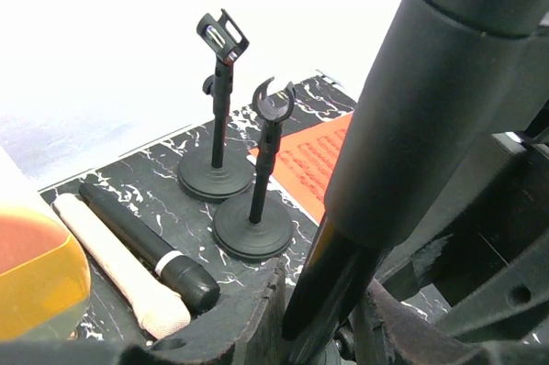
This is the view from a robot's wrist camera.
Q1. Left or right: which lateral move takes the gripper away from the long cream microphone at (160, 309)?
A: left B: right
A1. B

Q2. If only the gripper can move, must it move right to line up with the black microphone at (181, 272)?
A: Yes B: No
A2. B

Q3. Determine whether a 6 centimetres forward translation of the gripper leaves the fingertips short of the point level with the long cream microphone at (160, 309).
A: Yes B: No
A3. A

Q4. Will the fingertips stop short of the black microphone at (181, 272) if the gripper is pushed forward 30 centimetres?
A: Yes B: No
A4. B

